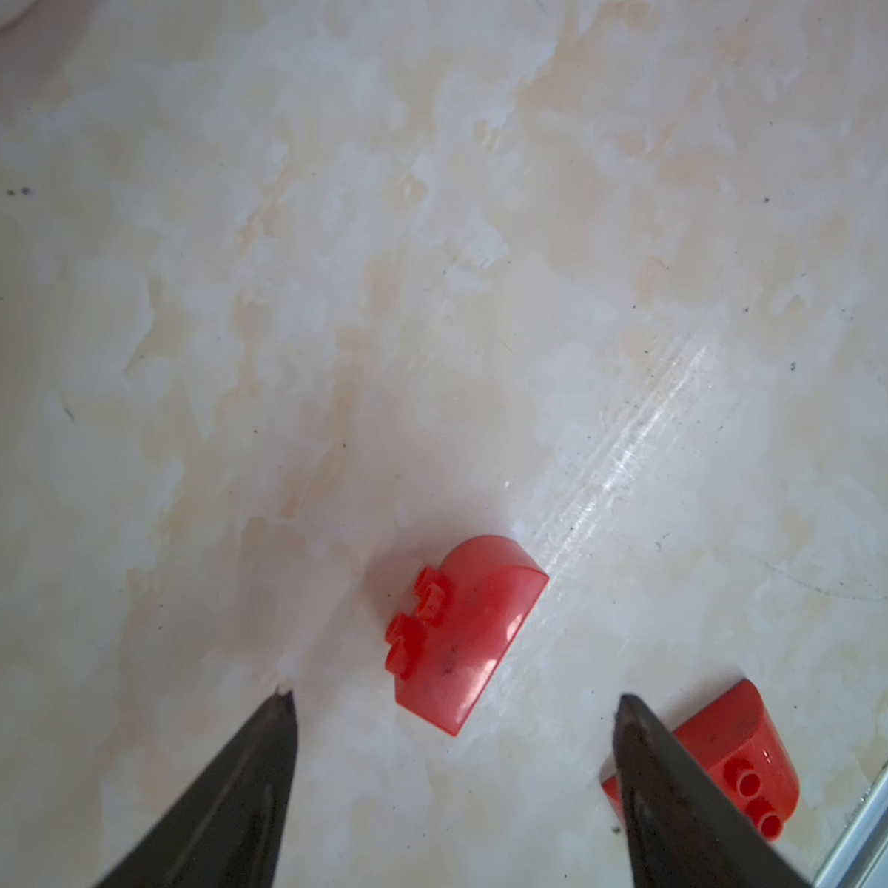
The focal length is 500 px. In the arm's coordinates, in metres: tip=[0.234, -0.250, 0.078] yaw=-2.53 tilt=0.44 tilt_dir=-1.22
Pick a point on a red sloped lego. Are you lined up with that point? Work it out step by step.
Red sloped lego: pixel (465, 635)
Where the gripper would land: (433, 635)
Offset right in the picture ~ 0.009 m
Offset up in the picture ~ 0.000 m
Picture right, in the arm's axes = (cos(yaw), sin(yaw)) = (cos(-2.53), sin(-2.53)) = (-0.819, -0.574)
Picture up, in the arm's axes = (-sin(yaw), cos(yaw)) = (0.574, -0.819)
Move = offset right * picture right + offset up * picture up = 0.009 * (-0.819, -0.574) + 0.000 * (0.574, -0.819) = (-0.007, -0.005) m
Target = tip + move = (0.234, -0.250) + (-0.007, -0.005) = (0.227, -0.255) m
Length of the move = sqrt((-0.007)**2 + (-0.005)**2) = 0.009 m
Lined up (within 0.02 m)? 0.009 < 0.02, so yes
